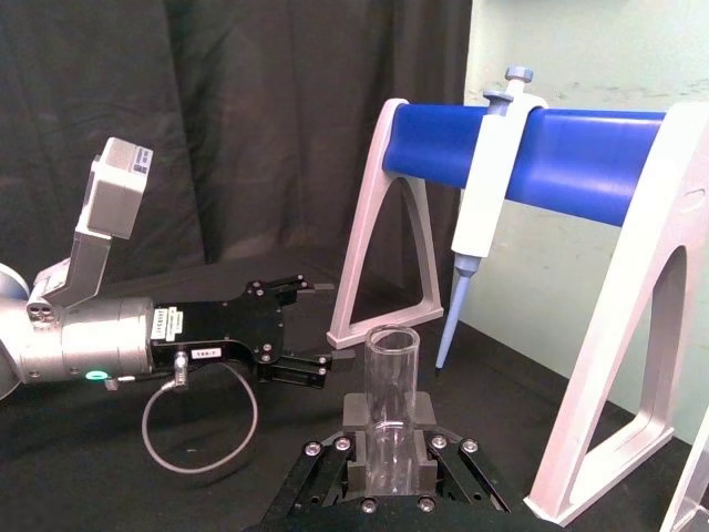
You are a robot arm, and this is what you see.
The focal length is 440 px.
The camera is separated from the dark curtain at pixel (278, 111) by 73 cm.
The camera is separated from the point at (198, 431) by 39 cm.
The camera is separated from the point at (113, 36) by 58 cm.
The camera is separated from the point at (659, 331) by 32 cm.
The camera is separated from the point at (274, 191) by 79 cm.
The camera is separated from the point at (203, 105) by 68 cm.
